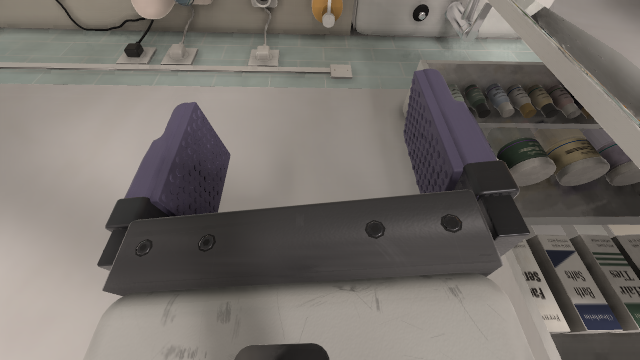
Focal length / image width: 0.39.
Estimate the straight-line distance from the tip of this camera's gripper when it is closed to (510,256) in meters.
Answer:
0.321

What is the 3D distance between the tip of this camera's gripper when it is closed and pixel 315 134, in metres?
0.477

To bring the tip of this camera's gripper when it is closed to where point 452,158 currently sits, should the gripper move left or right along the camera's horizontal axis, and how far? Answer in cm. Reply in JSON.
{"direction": "right", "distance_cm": 4.7}

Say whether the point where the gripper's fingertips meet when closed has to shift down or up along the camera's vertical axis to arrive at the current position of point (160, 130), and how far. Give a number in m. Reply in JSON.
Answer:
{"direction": "up", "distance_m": 0.082}

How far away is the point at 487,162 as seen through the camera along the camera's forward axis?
0.075 metres

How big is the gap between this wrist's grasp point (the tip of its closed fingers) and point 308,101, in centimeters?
56.3

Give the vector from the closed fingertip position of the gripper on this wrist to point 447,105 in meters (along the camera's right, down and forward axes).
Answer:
(0.051, 0.003, -0.036)

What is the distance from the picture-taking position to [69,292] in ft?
1.290

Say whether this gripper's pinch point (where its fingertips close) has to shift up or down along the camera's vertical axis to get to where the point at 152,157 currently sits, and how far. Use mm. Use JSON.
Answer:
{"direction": "down", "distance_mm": 21}

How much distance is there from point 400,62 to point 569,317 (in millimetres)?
695

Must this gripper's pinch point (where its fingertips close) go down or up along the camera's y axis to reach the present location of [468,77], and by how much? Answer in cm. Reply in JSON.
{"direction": "up", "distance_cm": 19.6}

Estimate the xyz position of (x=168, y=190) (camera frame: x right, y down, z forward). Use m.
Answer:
(-0.054, 0.004, 0.094)

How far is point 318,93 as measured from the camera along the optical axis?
0.684 m

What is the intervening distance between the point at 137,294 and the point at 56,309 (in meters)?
0.489

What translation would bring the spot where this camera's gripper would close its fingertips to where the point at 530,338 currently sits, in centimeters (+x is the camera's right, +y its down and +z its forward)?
(22.9, 19.7, 14.9)

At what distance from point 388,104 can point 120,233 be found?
0.666 metres

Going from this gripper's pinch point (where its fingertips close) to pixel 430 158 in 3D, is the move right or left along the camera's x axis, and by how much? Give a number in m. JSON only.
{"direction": "right", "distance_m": 0.046}

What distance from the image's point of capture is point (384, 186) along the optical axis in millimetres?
522

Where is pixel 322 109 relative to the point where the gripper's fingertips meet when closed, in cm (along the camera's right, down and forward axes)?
(1.2, -14.5, 52.1)

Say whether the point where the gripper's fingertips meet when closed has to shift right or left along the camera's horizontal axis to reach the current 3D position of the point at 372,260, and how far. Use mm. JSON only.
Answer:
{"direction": "right", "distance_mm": 18}
